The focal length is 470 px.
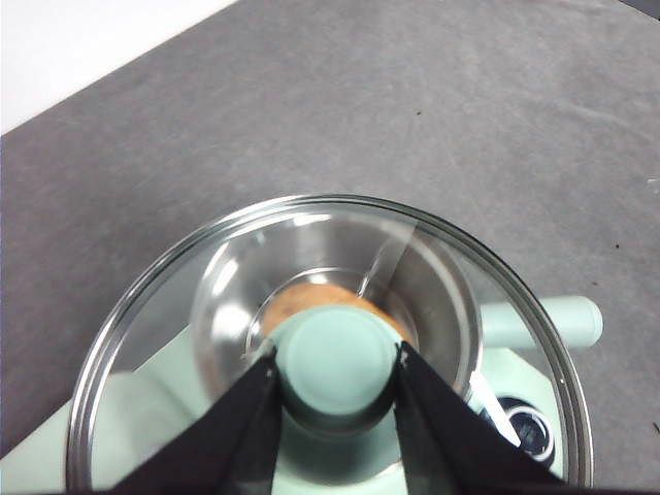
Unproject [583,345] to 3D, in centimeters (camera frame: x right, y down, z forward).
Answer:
(14.9, 6.0, 28.6)

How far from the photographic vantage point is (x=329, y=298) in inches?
7.46

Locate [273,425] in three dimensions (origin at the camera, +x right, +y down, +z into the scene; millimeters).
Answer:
(-15, 41, 108)

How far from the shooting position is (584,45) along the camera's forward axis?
59.9 centimetres

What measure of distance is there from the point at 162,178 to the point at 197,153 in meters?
0.044

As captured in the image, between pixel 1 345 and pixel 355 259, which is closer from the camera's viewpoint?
pixel 355 259

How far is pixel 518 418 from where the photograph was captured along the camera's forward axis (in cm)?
29.8

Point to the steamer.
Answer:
[331, 298]

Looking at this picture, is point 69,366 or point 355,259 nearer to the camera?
point 355,259

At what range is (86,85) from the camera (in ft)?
1.684

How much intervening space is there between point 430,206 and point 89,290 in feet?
1.044

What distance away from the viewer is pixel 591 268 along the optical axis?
17.35 inches

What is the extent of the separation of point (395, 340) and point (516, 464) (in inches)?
1.99

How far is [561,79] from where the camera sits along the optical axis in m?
0.565

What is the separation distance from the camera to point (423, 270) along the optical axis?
0.182 meters

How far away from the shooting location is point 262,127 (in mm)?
498

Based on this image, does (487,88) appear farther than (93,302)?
Yes

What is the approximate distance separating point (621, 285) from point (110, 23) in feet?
1.867
